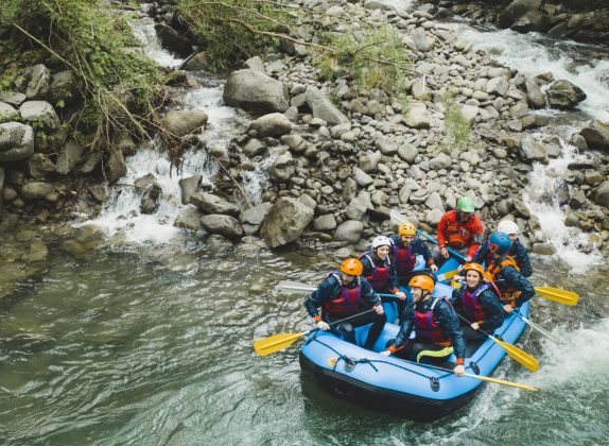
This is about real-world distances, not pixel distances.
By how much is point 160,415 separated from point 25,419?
1.22 meters

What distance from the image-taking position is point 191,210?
8.18 meters

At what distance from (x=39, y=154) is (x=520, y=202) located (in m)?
7.64

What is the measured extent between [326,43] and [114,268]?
6.94m

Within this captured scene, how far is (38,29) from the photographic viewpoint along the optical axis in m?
8.87

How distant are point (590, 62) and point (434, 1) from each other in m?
5.48

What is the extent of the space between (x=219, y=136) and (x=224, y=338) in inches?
172

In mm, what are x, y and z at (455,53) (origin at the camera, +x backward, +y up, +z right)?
(-11678, 3632, 3236)

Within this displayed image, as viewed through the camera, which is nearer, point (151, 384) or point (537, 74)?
point (151, 384)

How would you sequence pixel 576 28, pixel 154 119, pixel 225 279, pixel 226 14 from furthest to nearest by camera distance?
pixel 576 28 > pixel 226 14 > pixel 154 119 > pixel 225 279

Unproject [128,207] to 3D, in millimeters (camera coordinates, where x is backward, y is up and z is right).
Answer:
(-8386, 248, -2880)

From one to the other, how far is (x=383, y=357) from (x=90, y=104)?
21.3 ft

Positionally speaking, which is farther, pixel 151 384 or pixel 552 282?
pixel 552 282

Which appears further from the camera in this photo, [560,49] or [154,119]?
[560,49]

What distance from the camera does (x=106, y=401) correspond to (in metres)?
4.85

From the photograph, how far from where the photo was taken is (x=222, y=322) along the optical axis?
20.3 ft

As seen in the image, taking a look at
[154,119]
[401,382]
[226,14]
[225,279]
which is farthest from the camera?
[226,14]

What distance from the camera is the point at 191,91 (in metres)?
10.3

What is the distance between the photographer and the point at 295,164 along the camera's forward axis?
8.50 meters

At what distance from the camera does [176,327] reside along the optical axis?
6.02 meters

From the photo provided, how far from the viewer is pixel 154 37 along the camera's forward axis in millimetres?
11990

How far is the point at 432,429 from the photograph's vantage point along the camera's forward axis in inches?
190

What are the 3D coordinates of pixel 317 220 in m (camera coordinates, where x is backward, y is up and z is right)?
(-8.07, 0.03, 0.19)
